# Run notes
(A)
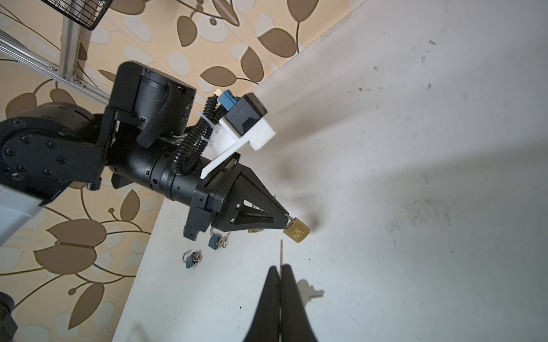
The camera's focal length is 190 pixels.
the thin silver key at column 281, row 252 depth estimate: 27.6 cm
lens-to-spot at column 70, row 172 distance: 16.9 cm
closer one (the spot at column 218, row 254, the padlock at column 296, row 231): the padlock at column 296, row 231
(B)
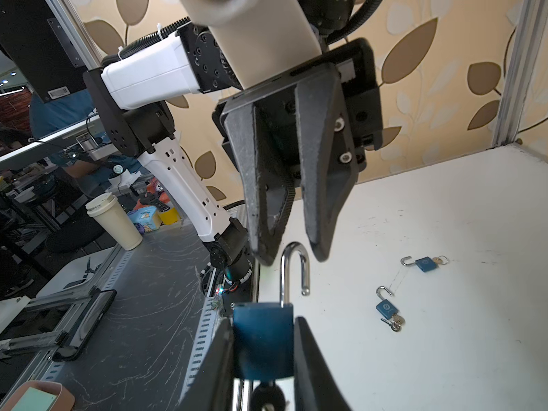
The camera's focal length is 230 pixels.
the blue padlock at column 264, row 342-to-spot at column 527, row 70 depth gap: 49.3 cm
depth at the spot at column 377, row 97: 13.8 cm
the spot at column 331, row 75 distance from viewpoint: 11.5 cm
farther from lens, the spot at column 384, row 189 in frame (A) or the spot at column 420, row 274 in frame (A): the spot at column 384, row 189 in frame (A)
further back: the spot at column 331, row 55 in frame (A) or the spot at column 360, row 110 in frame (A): the spot at column 331, row 55 in frame (A)
